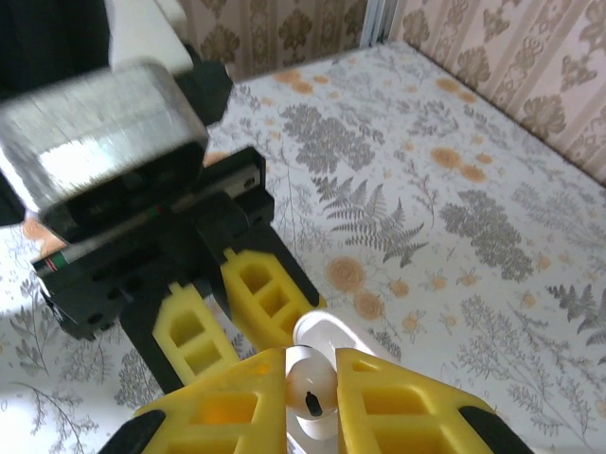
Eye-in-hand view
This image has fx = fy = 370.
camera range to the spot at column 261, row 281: 14.3 cm
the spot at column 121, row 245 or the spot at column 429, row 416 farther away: The spot at column 121, row 245
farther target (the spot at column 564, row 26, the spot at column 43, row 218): The spot at column 564, row 26
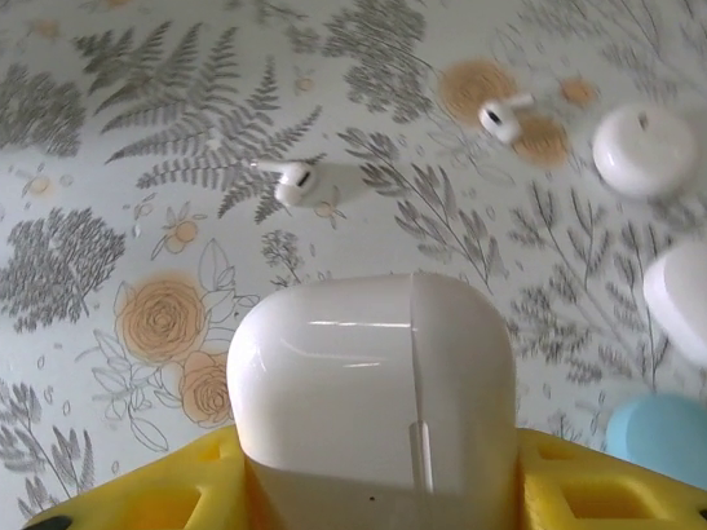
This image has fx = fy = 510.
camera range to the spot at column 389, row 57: 27.4 cm
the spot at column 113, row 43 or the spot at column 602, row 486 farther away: The spot at column 113, row 43
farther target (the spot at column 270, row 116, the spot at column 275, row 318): The spot at column 270, row 116
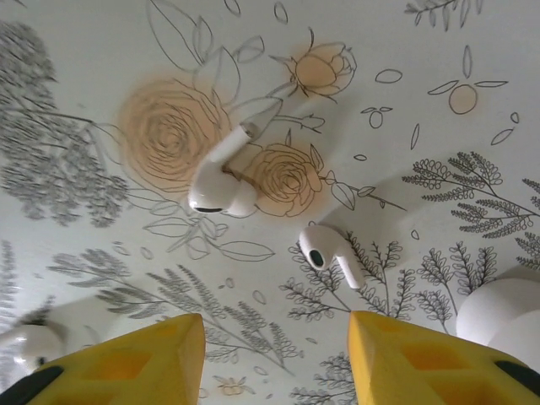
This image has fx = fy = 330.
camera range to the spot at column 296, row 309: 13.3 cm
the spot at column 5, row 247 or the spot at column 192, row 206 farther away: The spot at column 5, row 247
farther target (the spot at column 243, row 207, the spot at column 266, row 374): The spot at column 266, row 374
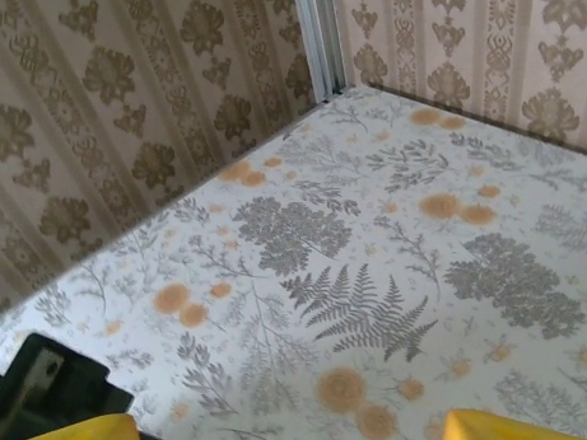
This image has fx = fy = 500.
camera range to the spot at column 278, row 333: 46.3 cm
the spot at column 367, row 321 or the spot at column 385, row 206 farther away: The spot at column 385, row 206
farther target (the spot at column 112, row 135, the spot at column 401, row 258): The spot at column 112, row 135
